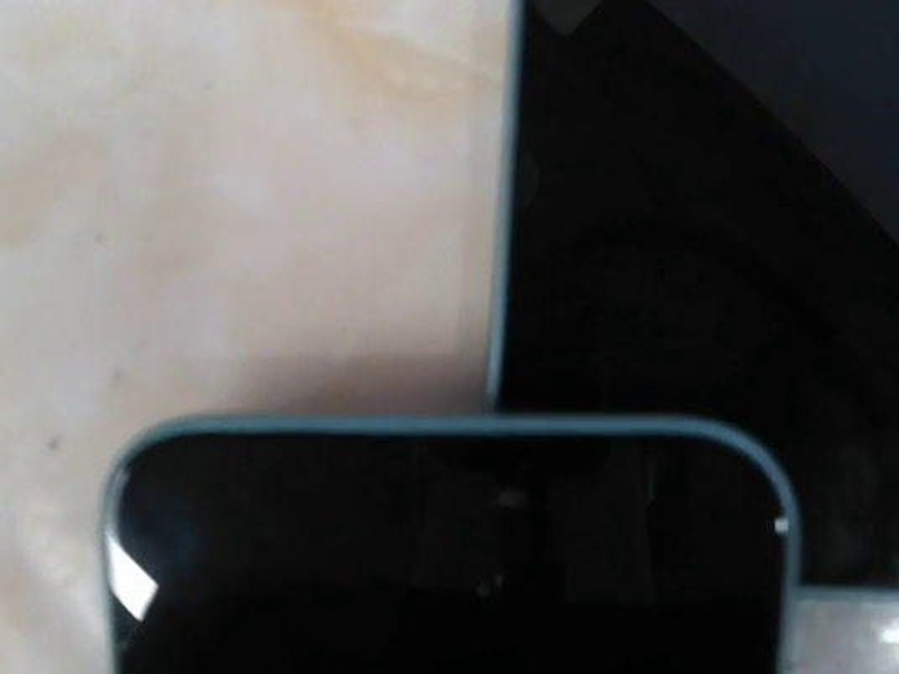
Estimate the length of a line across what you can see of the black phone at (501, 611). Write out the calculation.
Actual size ≈ 6.9 cm
Edge pixels: (111, 611), (784, 611)
Size in pixels = 784 - 111 = 673 px
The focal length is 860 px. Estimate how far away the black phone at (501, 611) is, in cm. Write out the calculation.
Depth = focal length × actual size / size in pixels = 860 × 6.9 / 673 = 8.8 cm
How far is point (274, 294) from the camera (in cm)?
10.2
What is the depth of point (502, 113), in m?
0.10
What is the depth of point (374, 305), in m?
0.10
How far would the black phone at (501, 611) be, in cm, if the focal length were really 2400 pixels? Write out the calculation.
Depth = focal length × actual size / size in pixels = 2400 × 6.9 / 673 = 24.6 cm
